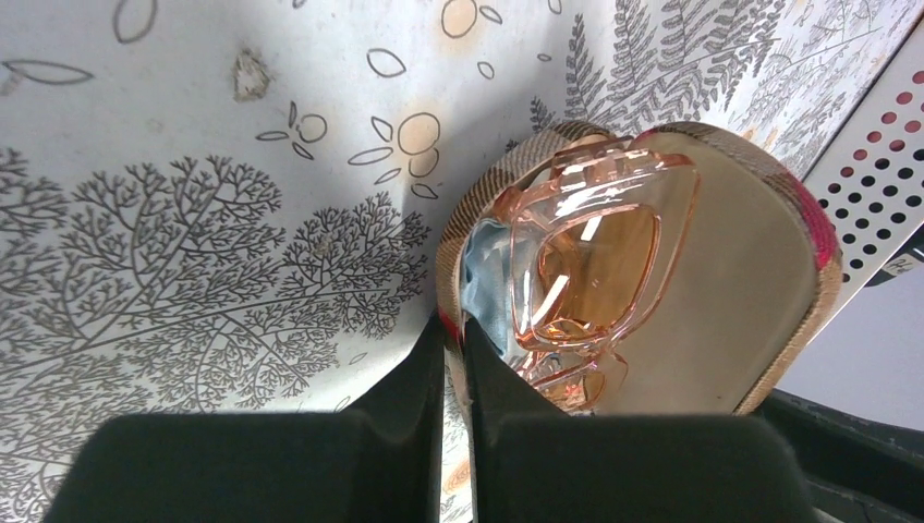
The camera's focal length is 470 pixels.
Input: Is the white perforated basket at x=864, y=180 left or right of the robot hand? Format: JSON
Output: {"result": "right"}
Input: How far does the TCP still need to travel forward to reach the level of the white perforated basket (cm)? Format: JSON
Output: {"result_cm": 20.7}
